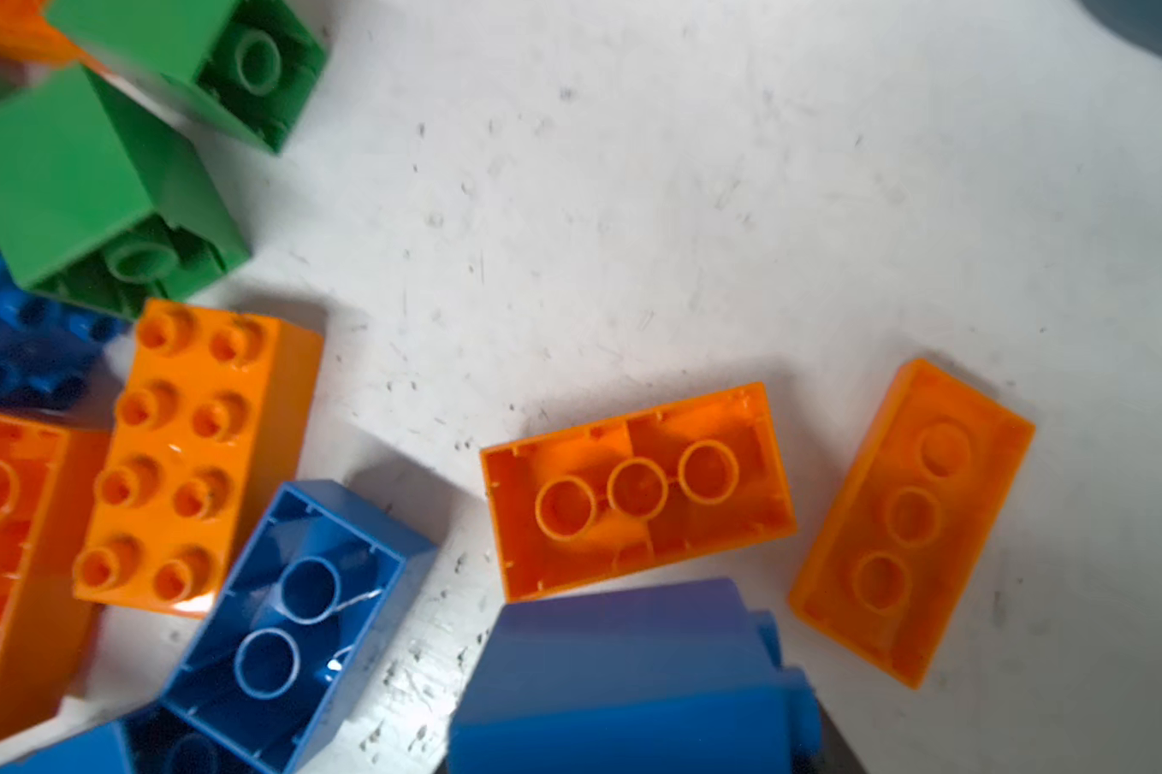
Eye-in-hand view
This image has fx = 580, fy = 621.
Q1. Which direction must the blue lego at pixel (x=330, y=569) be moved, horizontally, to be centred in the photograph?
Options: left | right
A1. right

Q2. Is the long orange lego at pixel (x=884, y=576) too broad to fit between fingers with a 45 millimeters opening?
Options: No | Yes
A2. No

Q3. If the blue lego at pixel (x=330, y=569) were picked up and set down at the long orange lego at pixel (x=884, y=576), which way would it have moved across the image: left or right?
Options: right | left
A3. right

